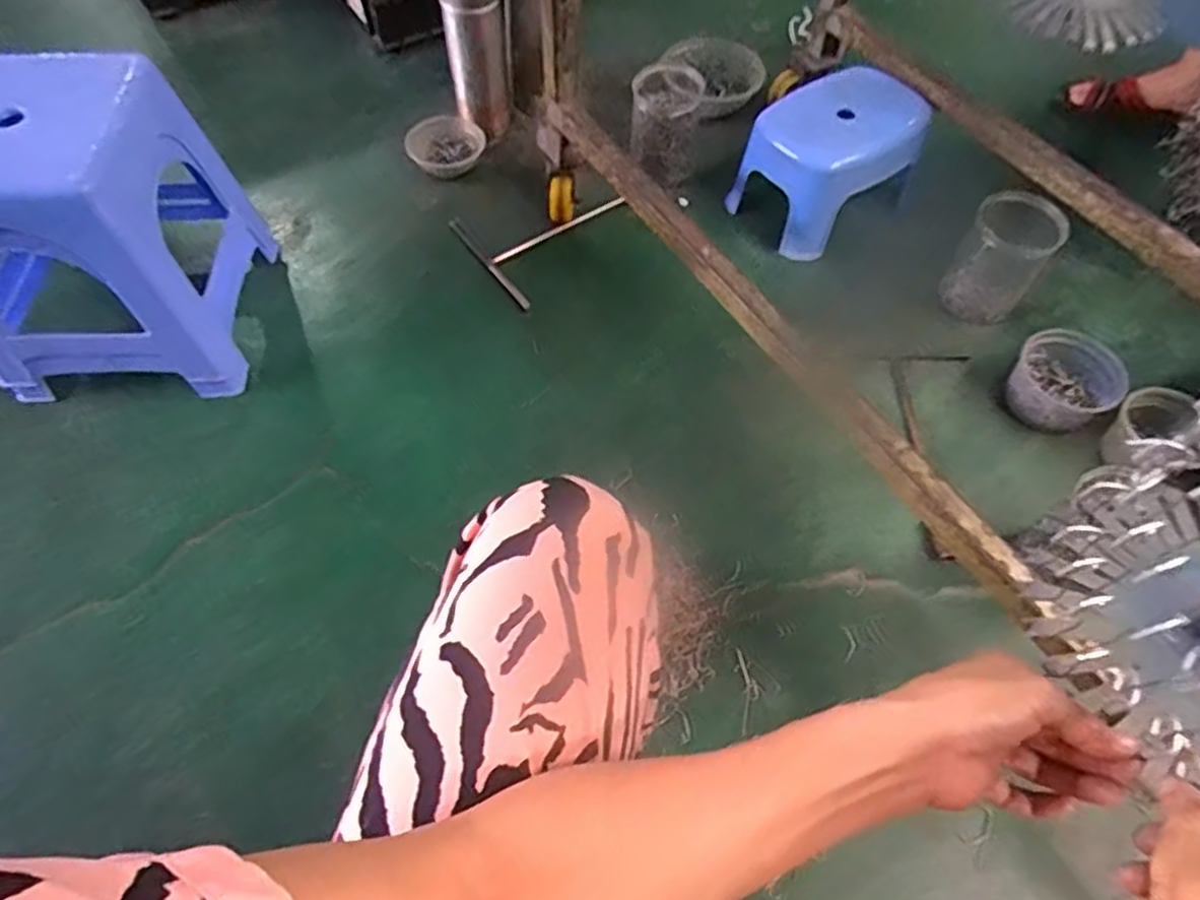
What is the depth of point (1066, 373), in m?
0.801
